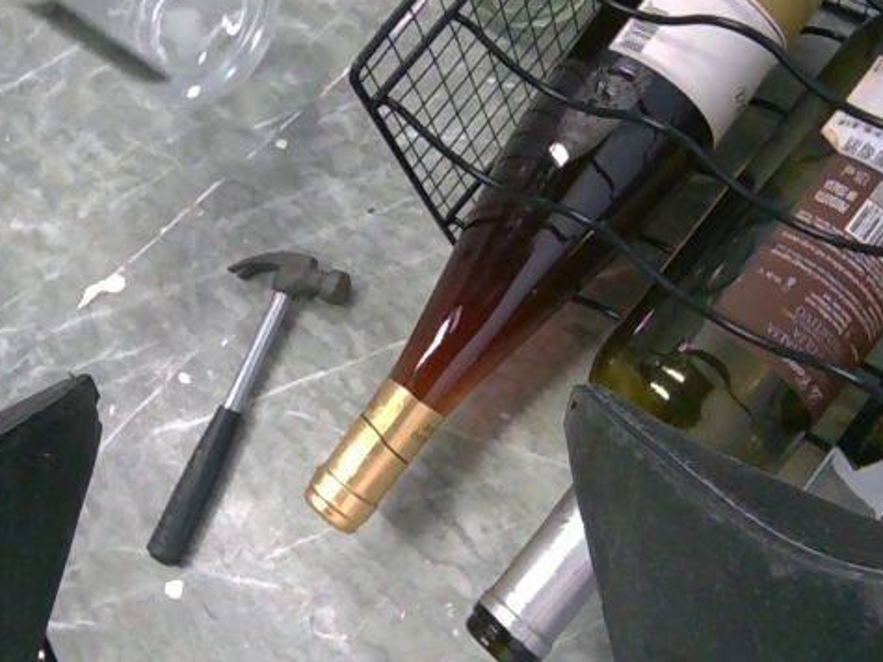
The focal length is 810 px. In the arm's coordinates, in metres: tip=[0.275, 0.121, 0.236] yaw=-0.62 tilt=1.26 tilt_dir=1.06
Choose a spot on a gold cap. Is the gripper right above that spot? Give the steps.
Gold cap: at (376, 456)
Spot straight below the gripper: (521, 524)
Gap right in the image ≈ -0.049 m
Gap up in the image ≈ 0.024 m
Image right, in the arm's axes = (cos(yaw), sin(yaw)) = (cos(-0.62), sin(-0.62)) = (0.814, -0.581)
Image up, in the arm's axes = (-sin(yaw), cos(yaw)) = (0.581, 0.814)
Move = gap right · image right + gap up · image up = -0.049 · (0.814, -0.581) + 0.024 · (0.581, 0.814) = (-0.026, 0.048) m
Goal = tip + move = (0.275, 0.121) + (-0.026, 0.048) = (0.249, 0.169) m
Distance to move = √((-0.026)² + 0.048²) = 0.055 m
Lined up (within 0.02 m)? 0.055 ≥ 0.02, so no
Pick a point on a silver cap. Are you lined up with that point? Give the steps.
Silver cap: at (540, 582)
Spot straight below the gripper: (521, 524)
Gap right in the image ≈ 0.015 m
Gap up in the image ≈ -0.026 m
Image right, in the arm's axes = (cos(yaw), sin(yaw)) = (cos(-0.62), sin(-0.62)) = (0.814, -0.581)
Image up, in the arm's axes = (-sin(yaw), cos(yaw)) = (0.581, 0.814)
Move = gap right · image right + gap up · image up = 0.015 · (0.814, -0.581) + (-0.026) · (0.581, 0.814) = (-0.003, -0.030) m
Goal = tip + move = (0.275, 0.121) + (-0.003, -0.030) = (0.272, 0.091) m
Distance to move = √((-0.003)² + (-0.030)²) = 0.030 m
Lined up (within 0.02 m)? 0.030 ≥ 0.02, so no
